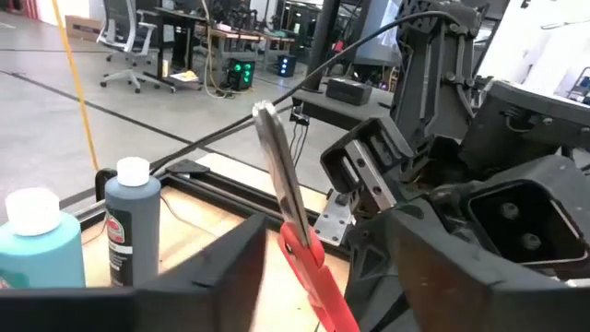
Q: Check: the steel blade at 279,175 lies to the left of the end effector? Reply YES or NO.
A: YES
